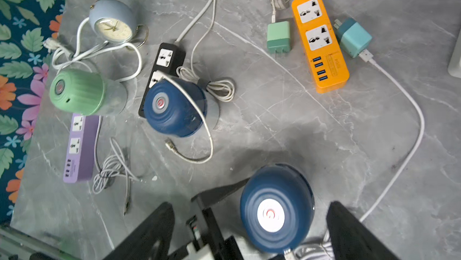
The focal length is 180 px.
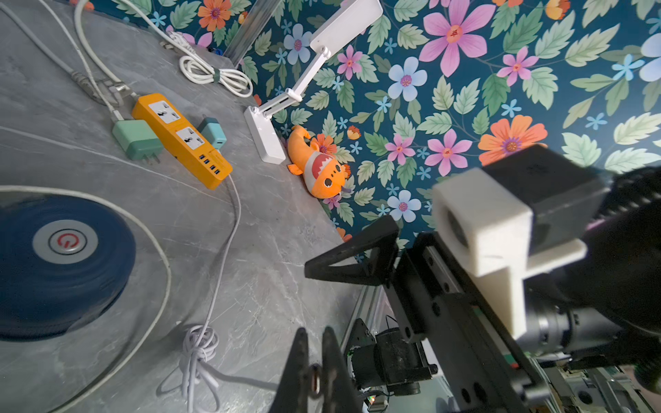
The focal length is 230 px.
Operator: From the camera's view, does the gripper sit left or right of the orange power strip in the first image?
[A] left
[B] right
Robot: [A]
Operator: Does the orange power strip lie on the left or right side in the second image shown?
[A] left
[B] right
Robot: [A]
